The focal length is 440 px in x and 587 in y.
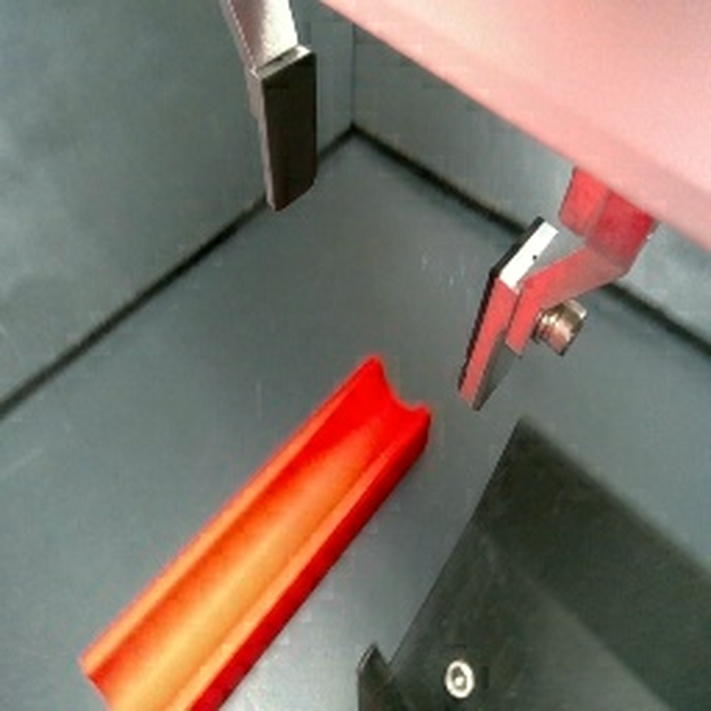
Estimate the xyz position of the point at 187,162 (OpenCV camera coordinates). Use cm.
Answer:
(-10.1, -9.4, 27.5)

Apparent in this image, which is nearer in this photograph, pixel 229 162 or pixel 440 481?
pixel 440 481

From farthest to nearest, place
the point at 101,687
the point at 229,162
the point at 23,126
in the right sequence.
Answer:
the point at 229,162
the point at 23,126
the point at 101,687

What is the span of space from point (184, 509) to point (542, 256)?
0.570ft

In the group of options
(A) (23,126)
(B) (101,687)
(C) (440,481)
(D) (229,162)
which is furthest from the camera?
(D) (229,162)

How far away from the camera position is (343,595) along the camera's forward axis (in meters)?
0.18

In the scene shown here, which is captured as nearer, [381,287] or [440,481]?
[440,481]

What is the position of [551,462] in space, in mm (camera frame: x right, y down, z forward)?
(81, 31, 172)

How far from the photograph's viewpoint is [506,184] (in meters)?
0.29

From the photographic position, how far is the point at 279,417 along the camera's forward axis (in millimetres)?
226

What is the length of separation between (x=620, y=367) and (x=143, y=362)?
0.27 meters

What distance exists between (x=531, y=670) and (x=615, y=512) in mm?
54

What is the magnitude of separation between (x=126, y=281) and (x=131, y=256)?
0.01m

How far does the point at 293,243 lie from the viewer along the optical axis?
0.29 metres

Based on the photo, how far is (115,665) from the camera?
0.509ft

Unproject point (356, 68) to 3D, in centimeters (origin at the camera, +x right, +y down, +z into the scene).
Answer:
(0.8, -17.2, 34.2)

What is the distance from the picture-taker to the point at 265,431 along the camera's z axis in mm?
222

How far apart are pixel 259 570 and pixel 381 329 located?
12.3cm

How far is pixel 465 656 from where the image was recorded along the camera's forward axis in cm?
16.5

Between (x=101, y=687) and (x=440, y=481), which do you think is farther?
(x=440, y=481)

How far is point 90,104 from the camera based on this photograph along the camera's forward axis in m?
0.24

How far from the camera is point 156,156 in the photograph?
26.5 cm

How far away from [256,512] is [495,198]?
0.713 feet
